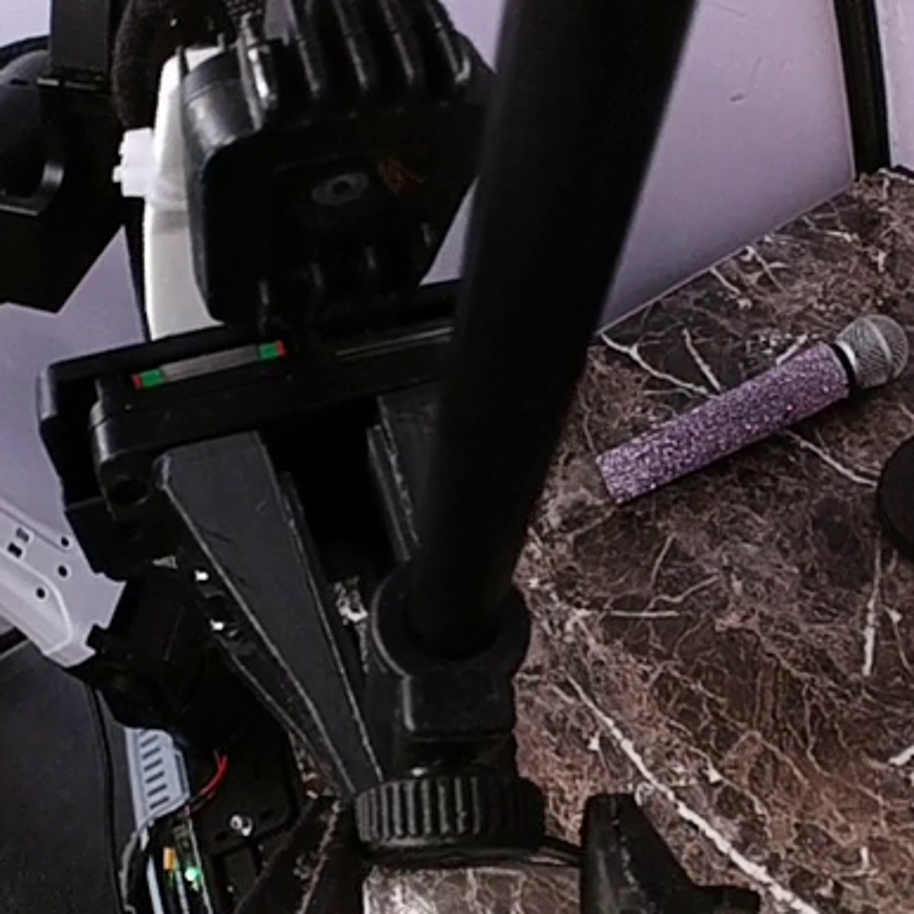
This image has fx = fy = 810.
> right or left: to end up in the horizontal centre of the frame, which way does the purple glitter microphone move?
left
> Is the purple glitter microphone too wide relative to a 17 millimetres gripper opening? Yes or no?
yes
